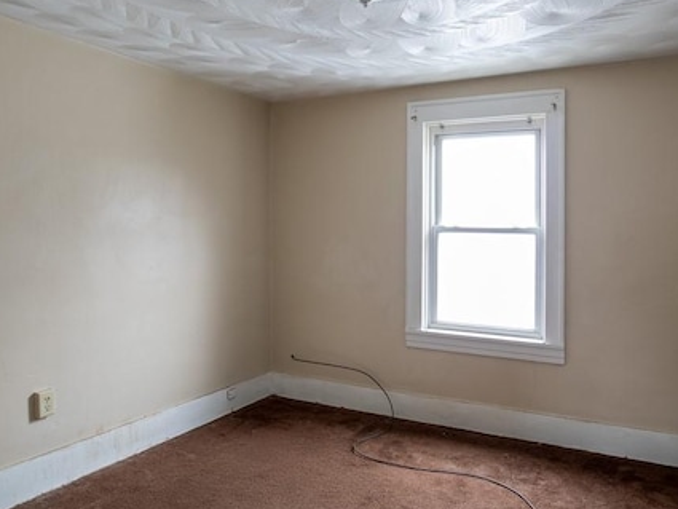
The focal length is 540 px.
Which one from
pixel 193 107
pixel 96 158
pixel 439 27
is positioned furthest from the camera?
pixel 193 107

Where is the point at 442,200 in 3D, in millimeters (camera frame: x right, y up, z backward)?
(700, 365, -3585)

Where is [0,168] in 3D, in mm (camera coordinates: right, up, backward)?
(-1512, 390, -2553)

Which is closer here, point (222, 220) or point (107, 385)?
point (107, 385)

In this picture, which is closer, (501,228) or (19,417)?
(19,417)

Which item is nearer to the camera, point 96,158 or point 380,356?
point 96,158

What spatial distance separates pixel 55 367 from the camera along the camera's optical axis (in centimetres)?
280

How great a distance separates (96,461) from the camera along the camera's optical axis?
117 inches

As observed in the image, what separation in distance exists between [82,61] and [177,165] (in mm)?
784

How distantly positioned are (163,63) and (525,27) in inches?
79.0

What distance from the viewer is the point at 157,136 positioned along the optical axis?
3.28 meters

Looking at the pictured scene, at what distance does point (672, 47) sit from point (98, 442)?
3626mm

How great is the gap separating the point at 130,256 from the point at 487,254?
2.15m

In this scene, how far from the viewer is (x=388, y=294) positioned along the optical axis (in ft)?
12.2

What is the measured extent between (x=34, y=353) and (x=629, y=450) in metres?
3.14

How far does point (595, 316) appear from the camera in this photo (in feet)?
9.92

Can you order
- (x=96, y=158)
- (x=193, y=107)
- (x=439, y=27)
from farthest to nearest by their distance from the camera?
(x=193, y=107) → (x=96, y=158) → (x=439, y=27)

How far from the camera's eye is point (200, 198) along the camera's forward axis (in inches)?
141

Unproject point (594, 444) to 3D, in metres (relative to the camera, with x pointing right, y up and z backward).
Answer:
(1.47, -1.09, -3.04)

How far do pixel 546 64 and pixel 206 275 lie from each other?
2.48 meters

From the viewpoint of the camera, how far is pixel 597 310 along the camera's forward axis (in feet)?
9.91

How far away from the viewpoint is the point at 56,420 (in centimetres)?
281

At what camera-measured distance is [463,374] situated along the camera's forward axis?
3.45 metres
